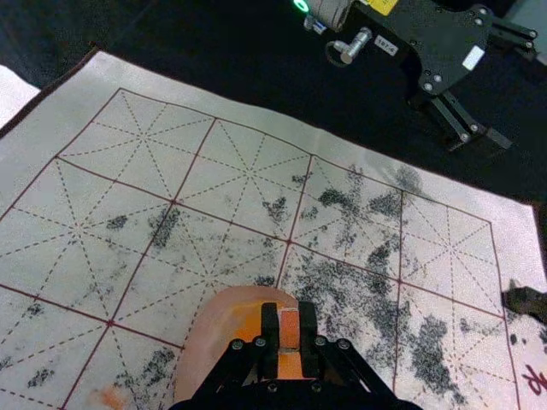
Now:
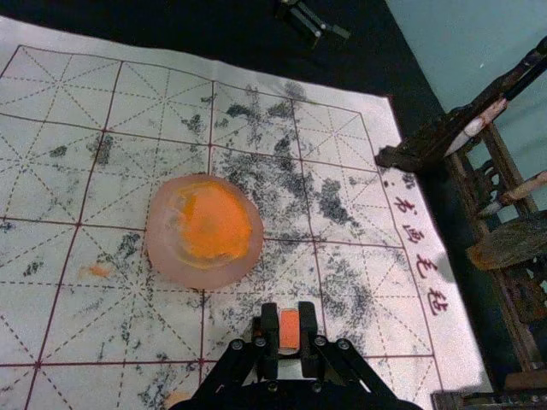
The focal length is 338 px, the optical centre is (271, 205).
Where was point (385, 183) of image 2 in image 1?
[513, 338]
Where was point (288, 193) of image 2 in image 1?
[373, 329]
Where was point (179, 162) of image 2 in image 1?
[246, 259]
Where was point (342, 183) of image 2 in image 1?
[449, 326]
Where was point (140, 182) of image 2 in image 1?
[194, 279]
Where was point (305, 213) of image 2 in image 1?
[391, 366]
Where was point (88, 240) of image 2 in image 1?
[113, 349]
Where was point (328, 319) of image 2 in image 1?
out of view
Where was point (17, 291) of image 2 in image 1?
[13, 407]
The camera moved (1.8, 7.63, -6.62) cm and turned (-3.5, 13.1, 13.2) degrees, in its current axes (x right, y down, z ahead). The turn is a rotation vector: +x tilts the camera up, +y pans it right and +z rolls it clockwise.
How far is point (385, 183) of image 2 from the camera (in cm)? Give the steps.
Same point in image 1: (513, 338)
Lens distortion: small
Without the rotation = (513, 338) rotated by (3.5, -13.1, -13.2) degrees = (426, 258)
Disparity in y = 258 - 183 = 75 px
Pixels from centre = 258 - 205 = 53 px
Depth = (focal length * move down - pixels from centre * move ahead) / disparity = (338 * 7.63 - 53 * (-6.62)) / 75 = (2578.94 - (-350.86)) / 75 = 2929.8 / 75 = 39.1 cm
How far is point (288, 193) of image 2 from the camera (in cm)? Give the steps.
Same point in image 1: (373, 329)
Lens distortion: small
Without the rotation = (373, 329) rotated by (3.5, -13.1, -13.2) degrees = (314, 285)
Disparity in y = 285 - 193 = 92 px
Pixels from centre = 285 - 205 = 80 px
Depth = (focal length * move down - pixels from centre * move ahead) / disparity = (338 * 7.63 - 80 * (-6.62)) / 92 = (2578.94 - (-529.6)) / 92 = 3108.54 / 92 = 33.8 cm
